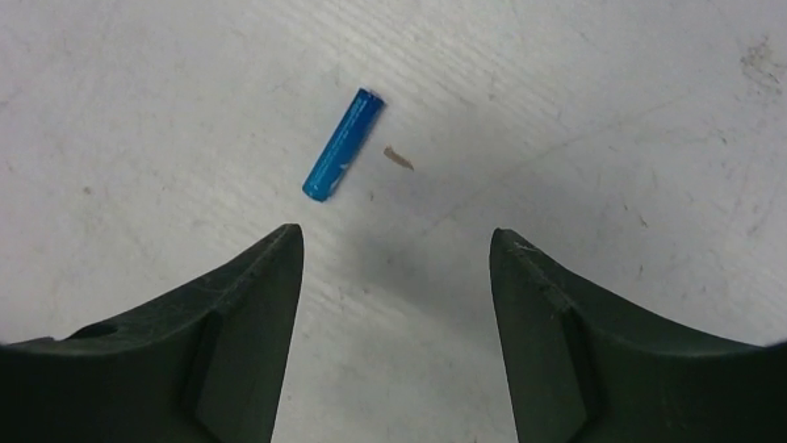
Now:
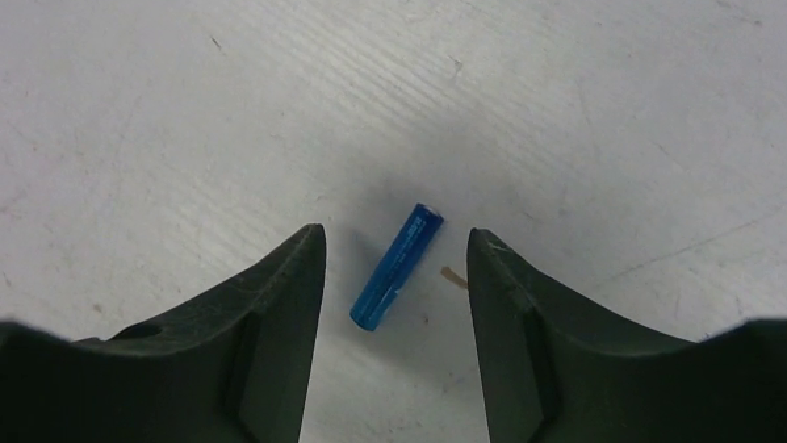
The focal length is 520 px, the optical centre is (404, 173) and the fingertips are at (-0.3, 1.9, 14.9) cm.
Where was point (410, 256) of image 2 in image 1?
[353, 134]
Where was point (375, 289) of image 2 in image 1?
[323, 164]
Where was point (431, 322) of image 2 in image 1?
[376, 198]
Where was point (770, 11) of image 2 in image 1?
out of view
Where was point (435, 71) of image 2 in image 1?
out of view
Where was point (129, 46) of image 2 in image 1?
out of view
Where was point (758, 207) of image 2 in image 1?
[673, 88]
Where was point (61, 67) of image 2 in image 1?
out of view
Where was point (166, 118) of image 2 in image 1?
[141, 19]
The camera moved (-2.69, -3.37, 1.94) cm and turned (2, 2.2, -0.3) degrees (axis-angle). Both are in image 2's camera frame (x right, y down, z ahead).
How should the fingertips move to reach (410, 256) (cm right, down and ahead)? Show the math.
Match in image 1: (353, 134)
Lens distortion: small
With the camera's turn undone = (353, 134) rotated by (-2, -2.2, 0.3) degrees = (333, 152)
Shift in y = 152 − 256 = -104 px
Pixels from centre = 152 − 173 = -21 px
Depth = (focal length × move down − pixels from centre × move ahead) ÷ shift = (520 × (-3.37) − (-21) × 1.94) ÷ (-104) = (-1752.4 − (-40.74)) ÷ (-104) = -1711.66 ÷ (-104) = 16.5 cm
Right of the camera = (x − centre x) × depth ÷ focal length = (410 − 404) × 16.5 ÷ 520 = 0.2 cm
Down from the camera = (y − centre y) × depth ÷ focal length = (256 − 173) × 16.5 ÷ 520 = 2.6 cm
From the fingertips = (right, down, depth) − fingertips = (0.2, 2.6, 16.5) − (-0.3, 1.9, 14.9) = (0.5, 0.7, 1.6) cm
Would closing now pinch that exact spot? maybe
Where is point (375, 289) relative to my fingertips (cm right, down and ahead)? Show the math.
Match in image 1: (323, 164)
Lens distortion: small
With the camera's turn undone = (323, 164) rotated by (-2, -2.2, 0.3) degrees = (302, 182)
Shift in y = 182 − 289 = -107 px
Pixels from centre = 182 − 173 = 9 px
Depth = (focal length × move down − pixels from centre × move ahead) ÷ shift = (520 × (-3.37) − 9 × 1.94) ÷ (-107) = (-1752.4 − 17.46) ÷ (-107) = -1769.86 ÷ (-107) = 16.5 cm
Right of the camera = (x − centre x) × depth ÷ focal length = (375 − 404) × 16.5 ÷ 520 = -0.9 cm
Down from the camera = (y − centre y) × depth ÷ focal length = (289 − 173) × 16.5 ÷ 520 = 3.7 cm
From the fingertips = (right, down, depth) − fingertips = (-0.9, 3.7, 16.5) − (-0.3, 1.9, 14.9) = (-0.6, 1.8, 1.6) cm
Would closing now pinch that exact spot? no
